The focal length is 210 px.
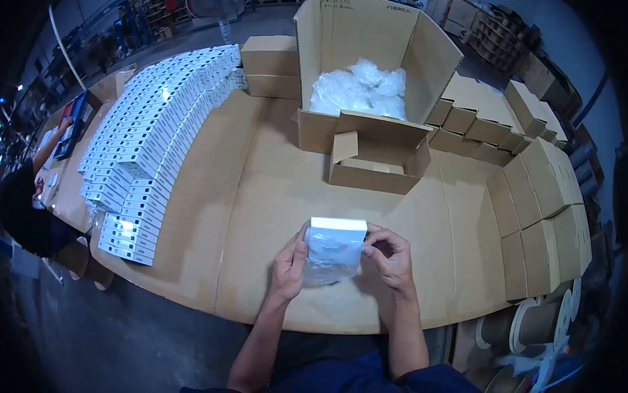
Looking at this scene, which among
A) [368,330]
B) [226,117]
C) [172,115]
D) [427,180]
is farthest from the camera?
[226,117]

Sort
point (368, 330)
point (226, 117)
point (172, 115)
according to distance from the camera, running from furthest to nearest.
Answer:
point (226, 117), point (172, 115), point (368, 330)

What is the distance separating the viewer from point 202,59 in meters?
0.505

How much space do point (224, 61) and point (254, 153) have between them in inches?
13.80

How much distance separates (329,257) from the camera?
339 mm

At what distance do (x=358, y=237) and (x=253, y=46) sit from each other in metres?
0.604

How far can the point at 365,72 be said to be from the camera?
540 mm

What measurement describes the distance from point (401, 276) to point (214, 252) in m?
0.410

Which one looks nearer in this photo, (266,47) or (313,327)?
(313,327)

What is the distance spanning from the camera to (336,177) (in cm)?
49.9

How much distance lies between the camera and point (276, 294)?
325 millimetres

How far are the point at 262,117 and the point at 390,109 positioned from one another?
399 mm

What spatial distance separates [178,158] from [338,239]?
0.513 metres

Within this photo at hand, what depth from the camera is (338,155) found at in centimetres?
45.3

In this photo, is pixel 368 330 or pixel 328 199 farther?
pixel 328 199

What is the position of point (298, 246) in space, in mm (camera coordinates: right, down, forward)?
(-24, 79, 328)

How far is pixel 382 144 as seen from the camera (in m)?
0.572

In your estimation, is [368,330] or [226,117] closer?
[368,330]

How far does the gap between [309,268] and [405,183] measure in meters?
0.298

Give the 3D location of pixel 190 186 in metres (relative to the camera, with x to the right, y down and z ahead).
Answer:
(-0.345, -0.027, 0.514)

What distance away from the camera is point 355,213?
1.646ft

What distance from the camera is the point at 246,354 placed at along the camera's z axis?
12.18 inches

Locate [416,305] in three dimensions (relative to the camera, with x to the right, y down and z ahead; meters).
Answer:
(0.193, 0.204, 0.320)
